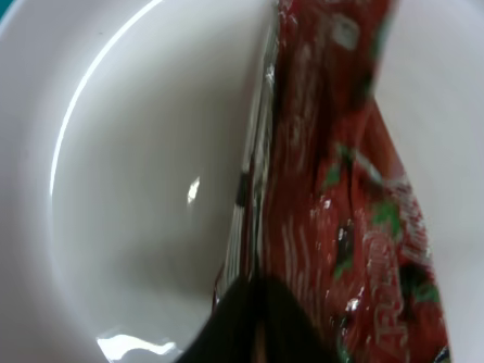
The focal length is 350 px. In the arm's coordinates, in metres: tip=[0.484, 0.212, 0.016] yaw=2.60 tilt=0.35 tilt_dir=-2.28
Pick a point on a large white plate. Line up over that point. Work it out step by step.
Large white plate: pixel (100, 134)
Spot straight below the gripper: (255, 285)
Offset right in the picture ≈ -0.043 m
Offset up in the picture ≈ 0.043 m
Picture right, in the arm's axes = (cos(yaw), sin(yaw)) = (cos(2.60), sin(2.60)) = (-0.857, 0.516)
Picture up, in the arm's axes = (-sin(yaw), cos(yaw)) = (-0.516, -0.857)
Move = offset right · picture right + offset up · picture up = -0.043 · (-0.857, 0.516) + 0.043 · (-0.516, -0.857) = (0.015, -0.059) m
Goal = tip + move = (0.484, 0.212) + (0.015, -0.059) = (0.499, 0.153) m
Length of the move = √(0.015² + (-0.059)²) = 0.061 m
Lined up to begin with (within 0.02 m)? 0.061 ≥ 0.02, so no
